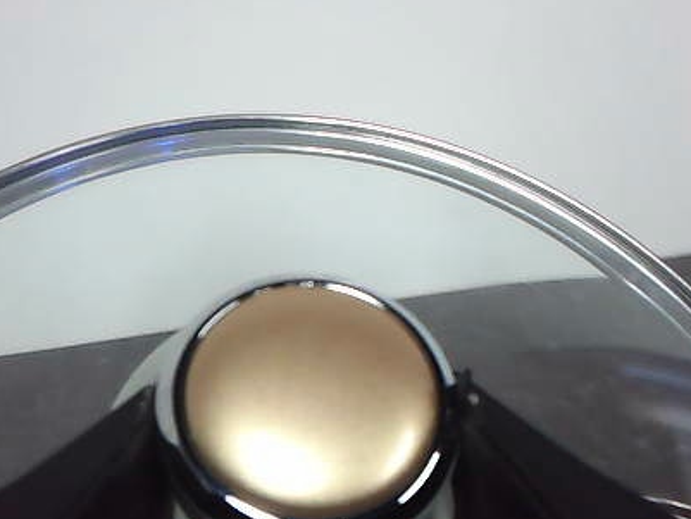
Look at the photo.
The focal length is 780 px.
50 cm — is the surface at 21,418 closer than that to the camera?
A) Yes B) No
B) No
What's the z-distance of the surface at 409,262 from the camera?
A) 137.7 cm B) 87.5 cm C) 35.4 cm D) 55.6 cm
B) 87.5 cm
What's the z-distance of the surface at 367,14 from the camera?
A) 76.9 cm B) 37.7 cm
A) 76.9 cm
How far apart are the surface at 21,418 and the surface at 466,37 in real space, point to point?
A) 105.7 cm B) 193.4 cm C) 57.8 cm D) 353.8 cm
C) 57.8 cm
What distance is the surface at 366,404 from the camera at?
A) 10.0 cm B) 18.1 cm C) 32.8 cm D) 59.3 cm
A) 10.0 cm
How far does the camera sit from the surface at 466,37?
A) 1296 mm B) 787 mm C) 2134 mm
B) 787 mm
